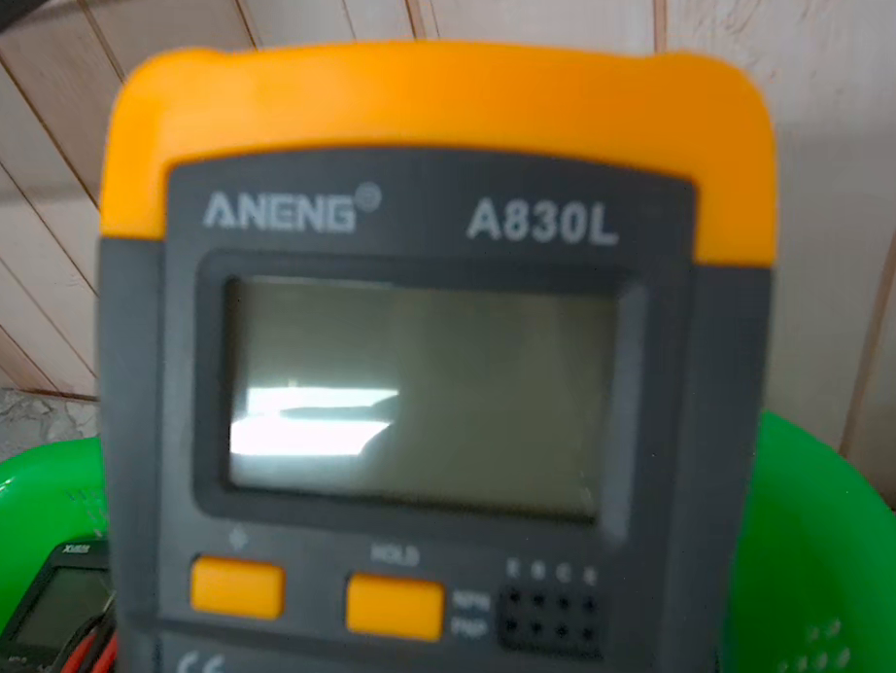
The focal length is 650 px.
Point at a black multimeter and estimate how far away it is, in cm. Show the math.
Location: (437, 283)
Endpoints: (112, 514), (740, 514)
Size in pixels = 740 - 112 = 628 px
Real size ~ 6.4 cm
Depth = focal length * real size / size in pixels = 650 * 6.4 / 628 = 6.6 cm
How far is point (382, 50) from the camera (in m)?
0.063
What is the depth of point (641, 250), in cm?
6.2
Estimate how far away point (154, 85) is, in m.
0.067
